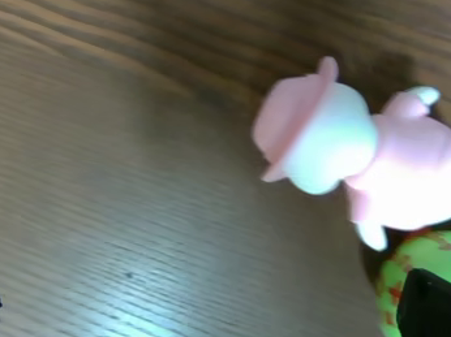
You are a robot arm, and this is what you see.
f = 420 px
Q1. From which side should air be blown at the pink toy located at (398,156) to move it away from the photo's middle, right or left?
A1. left

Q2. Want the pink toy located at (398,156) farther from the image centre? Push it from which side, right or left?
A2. left

